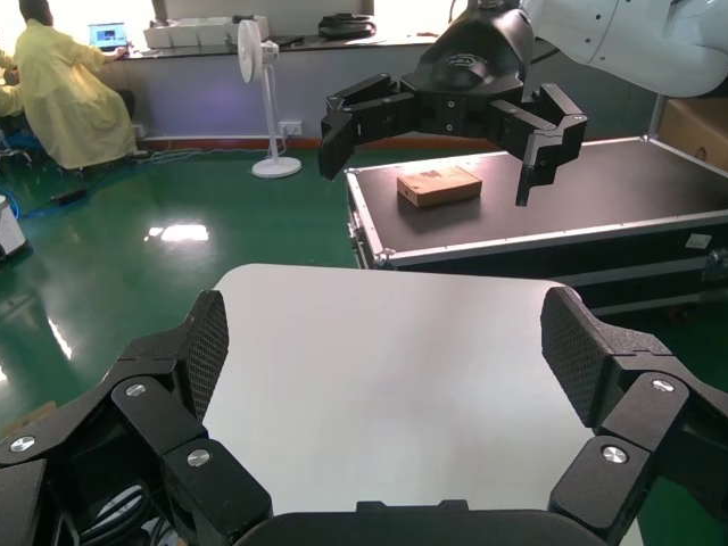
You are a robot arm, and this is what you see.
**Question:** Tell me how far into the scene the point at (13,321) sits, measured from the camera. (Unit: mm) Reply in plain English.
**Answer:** The point at (13,321) has a depth from the camera of 2127 millimeters.

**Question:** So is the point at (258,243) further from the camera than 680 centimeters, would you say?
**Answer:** no

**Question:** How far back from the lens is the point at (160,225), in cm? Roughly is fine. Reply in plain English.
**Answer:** The distance between the lens and the point at (160,225) is 289 centimeters.

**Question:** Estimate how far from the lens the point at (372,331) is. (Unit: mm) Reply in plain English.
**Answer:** The estimated depth of the point at (372,331) from the camera is 712 millimeters.

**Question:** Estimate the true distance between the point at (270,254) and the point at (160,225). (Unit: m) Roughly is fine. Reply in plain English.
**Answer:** In the real scene, the point at (270,254) and the point at (160,225) are separated by 0.74 meters, point to point.

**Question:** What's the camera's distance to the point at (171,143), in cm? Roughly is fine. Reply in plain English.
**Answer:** The point at (171,143) is at a depth of 398 centimeters.

